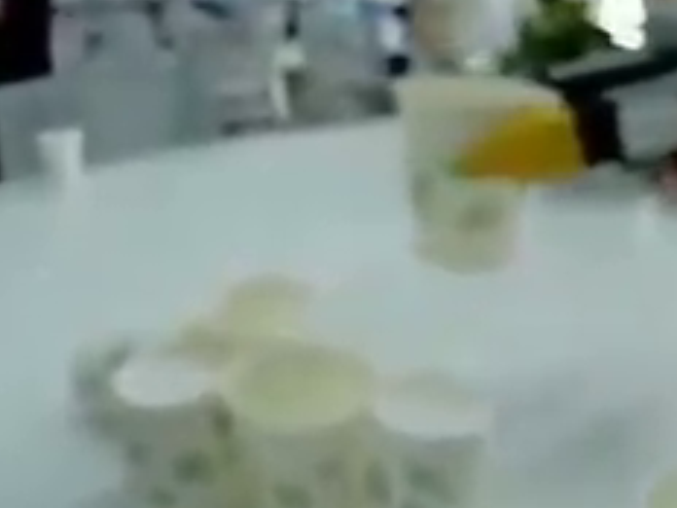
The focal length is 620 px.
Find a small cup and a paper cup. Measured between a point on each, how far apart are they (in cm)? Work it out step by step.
Small cup: at (170, 418), depth ≈ 27.2 cm
Paper cup: at (293, 392), depth ≈ 28.8 cm
Difference across the image ≈ 5.6 cm
Depth difference = 28.8 − 27.2 = 1.6 cm
Straight-line distance = √(difference across the image² + depth difference²) = √(5.6² + 1.6²) = 5.8 cm
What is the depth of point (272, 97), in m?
3.048
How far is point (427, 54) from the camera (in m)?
1.616
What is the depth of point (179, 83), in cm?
112.1
